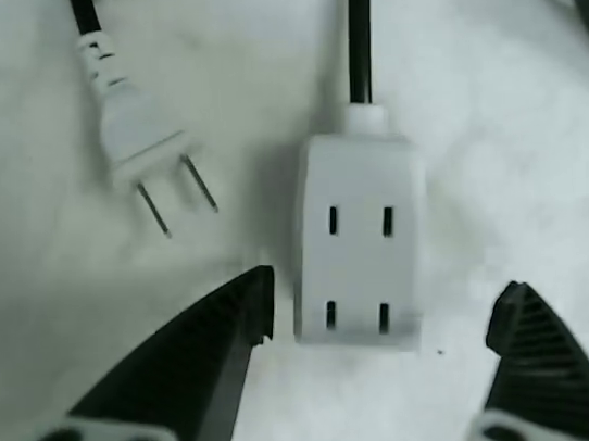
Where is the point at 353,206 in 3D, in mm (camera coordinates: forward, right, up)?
(119, 14, 3)

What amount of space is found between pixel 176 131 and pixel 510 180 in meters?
0.090

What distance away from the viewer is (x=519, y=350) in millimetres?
96

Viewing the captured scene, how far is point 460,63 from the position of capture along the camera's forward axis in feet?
0.419

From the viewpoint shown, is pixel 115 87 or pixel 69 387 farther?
pixel 69 387

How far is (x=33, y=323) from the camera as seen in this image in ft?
0.497

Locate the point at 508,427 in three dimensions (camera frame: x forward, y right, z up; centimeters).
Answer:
(7.6, 3.2, -3.1)

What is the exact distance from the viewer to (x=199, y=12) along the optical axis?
0.128 m

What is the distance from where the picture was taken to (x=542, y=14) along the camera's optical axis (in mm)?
125

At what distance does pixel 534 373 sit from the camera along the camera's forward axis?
9.0 centimetres

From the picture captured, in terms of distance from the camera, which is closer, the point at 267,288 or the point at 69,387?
the point at 267,288

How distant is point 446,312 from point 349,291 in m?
0.037

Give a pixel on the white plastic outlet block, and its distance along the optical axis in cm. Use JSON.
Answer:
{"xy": [360, 239], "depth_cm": 12.0}

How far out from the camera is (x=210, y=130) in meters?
0.135

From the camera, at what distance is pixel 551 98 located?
0.422ft

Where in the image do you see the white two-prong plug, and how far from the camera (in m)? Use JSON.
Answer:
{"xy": [134, 137], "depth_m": 0.123}

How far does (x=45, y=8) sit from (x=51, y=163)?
0.140 ft

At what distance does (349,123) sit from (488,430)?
0.076 meters
